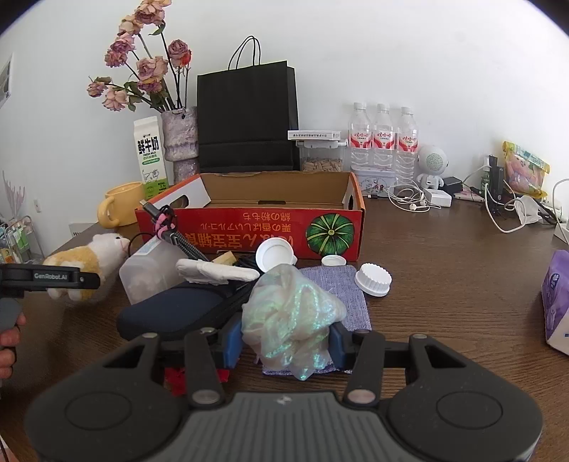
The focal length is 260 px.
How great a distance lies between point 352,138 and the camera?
2.003 ft

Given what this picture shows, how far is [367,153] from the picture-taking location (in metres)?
0.619

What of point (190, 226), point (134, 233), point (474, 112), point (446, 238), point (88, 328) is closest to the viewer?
point (88, 328)

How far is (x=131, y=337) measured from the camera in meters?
0.156

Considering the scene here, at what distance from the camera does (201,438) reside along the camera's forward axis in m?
0.041

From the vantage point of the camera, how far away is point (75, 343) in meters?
0.210

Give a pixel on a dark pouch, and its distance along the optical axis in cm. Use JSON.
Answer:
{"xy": [170, 313], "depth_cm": 16.9}

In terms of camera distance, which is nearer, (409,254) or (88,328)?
(88,328)

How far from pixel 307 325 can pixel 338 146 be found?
1.896ft

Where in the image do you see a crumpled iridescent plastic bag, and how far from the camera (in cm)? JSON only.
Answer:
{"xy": [288, 317], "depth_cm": 12.1}

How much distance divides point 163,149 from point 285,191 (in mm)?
401

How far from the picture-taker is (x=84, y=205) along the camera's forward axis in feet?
3.213

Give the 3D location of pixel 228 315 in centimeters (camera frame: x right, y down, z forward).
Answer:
(-4.6, 4.8, 21.1)

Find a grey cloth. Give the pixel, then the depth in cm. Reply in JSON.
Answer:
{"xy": [340, 287], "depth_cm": 27.4}

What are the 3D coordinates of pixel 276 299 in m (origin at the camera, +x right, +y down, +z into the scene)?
(-0.004, 0.021, 0.128)

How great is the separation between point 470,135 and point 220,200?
70.7 cm

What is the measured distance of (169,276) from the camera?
0.247m

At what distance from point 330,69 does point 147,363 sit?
75.1 centimetres

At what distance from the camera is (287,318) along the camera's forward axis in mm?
121

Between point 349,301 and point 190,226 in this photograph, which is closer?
point 349,301
